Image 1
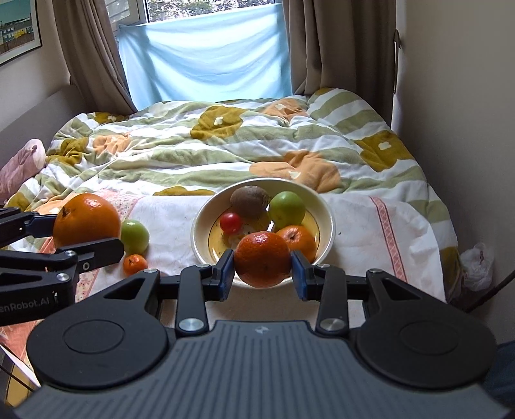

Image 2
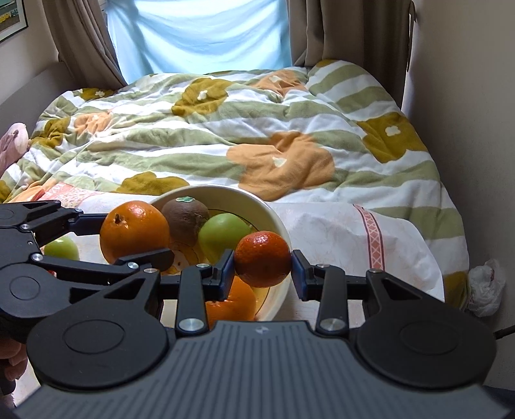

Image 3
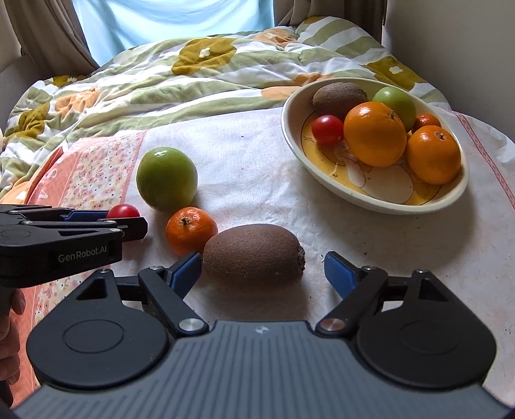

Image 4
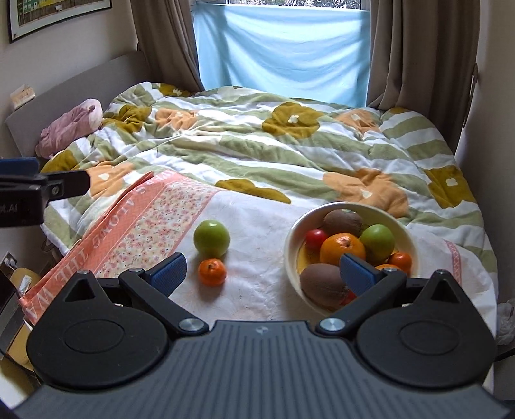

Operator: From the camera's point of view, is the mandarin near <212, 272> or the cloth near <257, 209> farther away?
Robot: cloth
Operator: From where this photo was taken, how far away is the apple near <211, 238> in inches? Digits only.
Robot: 12.7
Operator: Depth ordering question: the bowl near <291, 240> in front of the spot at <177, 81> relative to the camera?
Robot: yes
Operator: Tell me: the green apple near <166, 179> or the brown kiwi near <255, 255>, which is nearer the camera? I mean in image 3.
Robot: brown kiwi
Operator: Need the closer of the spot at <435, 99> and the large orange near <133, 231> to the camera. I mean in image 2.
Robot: large orange near <133, 231>
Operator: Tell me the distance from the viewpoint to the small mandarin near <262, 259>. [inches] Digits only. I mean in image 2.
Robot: 4.9
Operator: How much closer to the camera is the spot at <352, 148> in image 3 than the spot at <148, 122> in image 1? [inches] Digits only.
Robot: 40.5
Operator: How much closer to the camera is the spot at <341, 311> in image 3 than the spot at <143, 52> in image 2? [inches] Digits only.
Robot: 45.6
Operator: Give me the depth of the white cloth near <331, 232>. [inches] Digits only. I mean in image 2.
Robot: 10.3
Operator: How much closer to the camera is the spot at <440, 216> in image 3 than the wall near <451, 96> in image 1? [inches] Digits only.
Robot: 18.5
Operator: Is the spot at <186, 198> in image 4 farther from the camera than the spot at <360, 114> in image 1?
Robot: no
